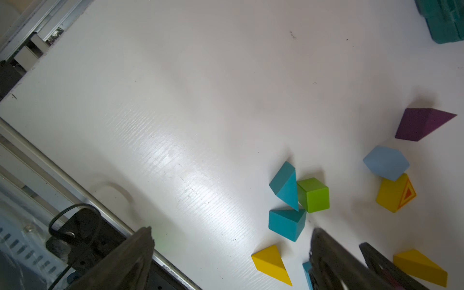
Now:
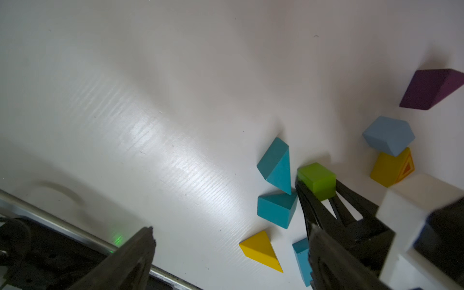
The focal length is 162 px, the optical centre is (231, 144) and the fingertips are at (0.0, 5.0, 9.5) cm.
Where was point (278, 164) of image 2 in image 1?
[286, 183]
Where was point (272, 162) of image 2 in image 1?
[281, 181]
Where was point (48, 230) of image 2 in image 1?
[104, 221]
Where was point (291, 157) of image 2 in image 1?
[298, 178]
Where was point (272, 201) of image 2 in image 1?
[282, 215]
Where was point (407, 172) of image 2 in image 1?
[408, 197]
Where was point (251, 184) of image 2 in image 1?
[263, 198]
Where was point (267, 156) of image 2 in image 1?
[278, 176]
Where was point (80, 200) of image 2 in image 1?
[131, 199]
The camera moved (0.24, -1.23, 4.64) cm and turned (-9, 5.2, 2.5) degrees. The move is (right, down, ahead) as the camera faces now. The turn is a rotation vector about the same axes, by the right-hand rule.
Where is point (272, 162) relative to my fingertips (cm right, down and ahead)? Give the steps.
Match in image 1: (281, 181)
Lens distortion: small, but non-square pixels can throw off triangulation
Depth by eye ≈ 17.3 cm
Right of the camera = (x - centre x) * depth / focal length = (272 - 231) * 17.3 / 162 = 4.4 cm
Down from the camera = (y - centre y) * depth / focal length = (162 - 144) * 17.3 / 162 = 1.9 cm
Offset = (right, down, depth) - fingertips = (4.4, 1.9, 17.3) - (0.0, 5.0, 9.5) = (4.4, -3.1, 7.8) cm
If I closed now, would that point be between the fingertips? no
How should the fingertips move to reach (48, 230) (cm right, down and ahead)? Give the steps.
Match in image 1: (104, 221)
Lens distortion: small
Without the rotation = (104, 221) rotated by (9, -5.2, -2.5) degrees = (91, 202)
Disparity in x = 91 - 48 = 43 px
Pixels from centre = 91 - 231 = -140 px
Depth = (focal length * move right - pixels from centre * move ahead) / disparity = (162 * 0.24 - (-140) * 4.64) / 43 = (38.88 - (-649.6)) / 43 = 688.48 / 43 = 16.0 cm
Right of the camera ≈ -18.1 cm
Down from the camera ≈ 7.9 cm
Offset = (right, down, depth) - fingertips = (-18.1, 7.9, 16.0) - (0.0, 5.0, 9.5) = (-18.1, 2.9, 6.5) cm
If I closed now, would that point be between the fingertips? no
